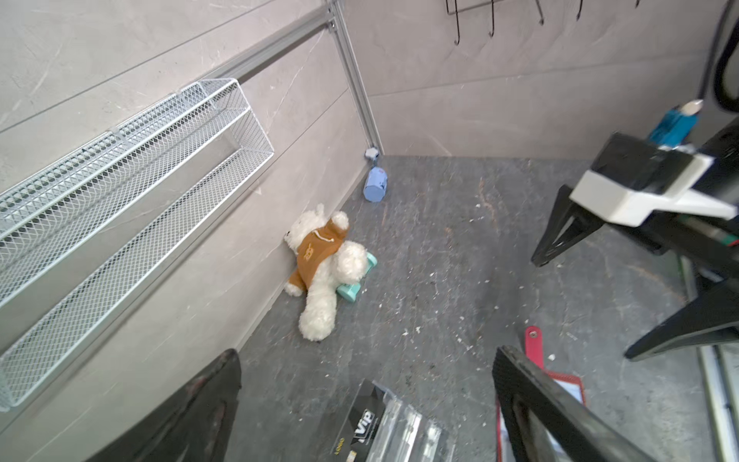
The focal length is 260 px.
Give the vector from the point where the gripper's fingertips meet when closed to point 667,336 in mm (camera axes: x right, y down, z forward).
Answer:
(203, 24, 81)

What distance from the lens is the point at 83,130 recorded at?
36.3 centimetres

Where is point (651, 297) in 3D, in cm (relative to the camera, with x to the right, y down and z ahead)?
(43.0, 11.3, 39.3)

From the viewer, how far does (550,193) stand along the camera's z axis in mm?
579

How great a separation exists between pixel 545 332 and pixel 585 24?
550 mm

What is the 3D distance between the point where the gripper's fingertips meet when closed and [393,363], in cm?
40.3

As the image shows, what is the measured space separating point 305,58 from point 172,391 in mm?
746

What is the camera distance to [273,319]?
594 millimetres

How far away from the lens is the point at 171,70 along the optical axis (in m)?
0.438

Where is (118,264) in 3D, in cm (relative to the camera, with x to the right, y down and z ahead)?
(-38.6, 6.6, 39.8)

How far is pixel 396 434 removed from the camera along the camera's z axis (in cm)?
34.4

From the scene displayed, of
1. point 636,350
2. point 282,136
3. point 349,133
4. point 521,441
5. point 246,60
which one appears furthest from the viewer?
point 349,133

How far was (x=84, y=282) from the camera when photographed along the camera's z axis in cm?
38.5

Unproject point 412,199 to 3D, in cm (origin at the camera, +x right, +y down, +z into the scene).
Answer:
(12.1, -5.1, 71.3)

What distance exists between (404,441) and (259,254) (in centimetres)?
46.0

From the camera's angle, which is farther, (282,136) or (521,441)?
(282,136)

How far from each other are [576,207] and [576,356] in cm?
26.3

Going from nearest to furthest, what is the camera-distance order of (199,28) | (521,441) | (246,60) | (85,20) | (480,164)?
(521,441) → (85,20) → (199,28) → (246,60) → (480,164)

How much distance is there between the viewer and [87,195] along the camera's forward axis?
34.8 cm

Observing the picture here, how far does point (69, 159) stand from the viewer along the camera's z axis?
0.349 m

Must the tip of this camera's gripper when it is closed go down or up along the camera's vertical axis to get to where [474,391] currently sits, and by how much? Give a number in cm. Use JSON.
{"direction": "down", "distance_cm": 19.2}

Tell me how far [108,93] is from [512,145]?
867 millimetres

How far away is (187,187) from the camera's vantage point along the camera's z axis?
0.478 metres

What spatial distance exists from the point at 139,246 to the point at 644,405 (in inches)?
29.03

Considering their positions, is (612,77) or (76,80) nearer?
(76,80)

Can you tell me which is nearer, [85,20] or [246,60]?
[85,20]

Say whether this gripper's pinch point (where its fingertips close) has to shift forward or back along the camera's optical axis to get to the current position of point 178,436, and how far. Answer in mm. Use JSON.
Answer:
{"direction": "back", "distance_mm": 27}
